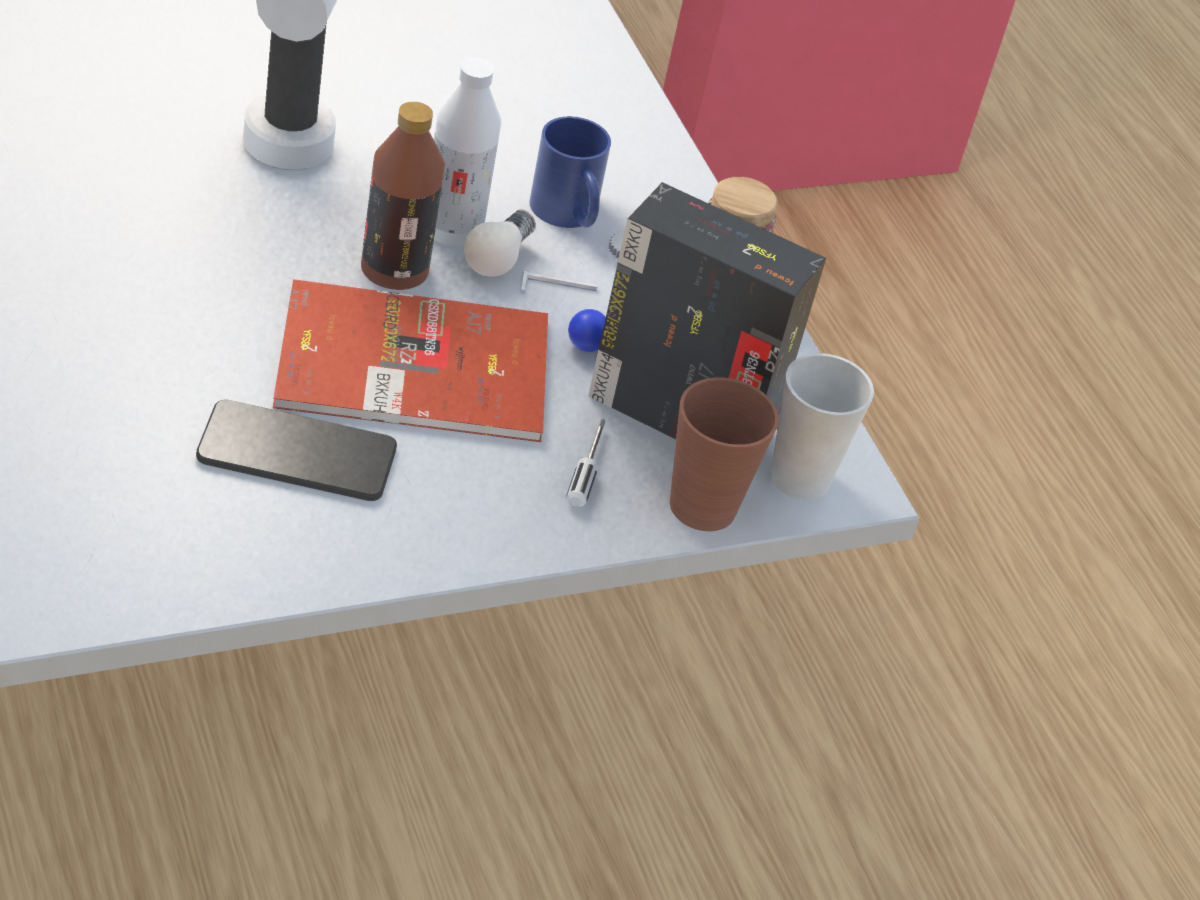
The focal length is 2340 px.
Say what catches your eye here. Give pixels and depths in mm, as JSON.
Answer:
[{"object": "bottle", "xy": [466, 151], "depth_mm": 2108}, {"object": "bulb", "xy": [498, 243], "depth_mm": 2127}]

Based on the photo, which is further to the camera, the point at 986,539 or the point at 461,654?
the point at 986,539

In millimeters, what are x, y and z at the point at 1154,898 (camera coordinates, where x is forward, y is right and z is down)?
(2705, 642, 519)

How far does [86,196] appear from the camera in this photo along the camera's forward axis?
214.9cm

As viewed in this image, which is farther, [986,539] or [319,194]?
[986,539]

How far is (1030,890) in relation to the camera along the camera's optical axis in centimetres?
268.4

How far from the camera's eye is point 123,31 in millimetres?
2340

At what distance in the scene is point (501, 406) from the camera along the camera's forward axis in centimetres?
202.2

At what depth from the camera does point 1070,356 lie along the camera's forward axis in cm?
339.2

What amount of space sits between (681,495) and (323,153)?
53.8cm

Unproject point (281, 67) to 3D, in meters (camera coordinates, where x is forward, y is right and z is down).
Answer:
(2.164, -0.295, -0.354)

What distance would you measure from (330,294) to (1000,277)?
1.646 metres

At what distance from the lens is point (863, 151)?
356.3cm

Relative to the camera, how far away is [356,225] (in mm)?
2183

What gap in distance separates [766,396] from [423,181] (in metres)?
0.366

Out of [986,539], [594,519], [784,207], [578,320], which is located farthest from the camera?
[784,207]

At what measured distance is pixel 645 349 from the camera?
6.564ft

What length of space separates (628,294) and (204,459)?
38.0 cm
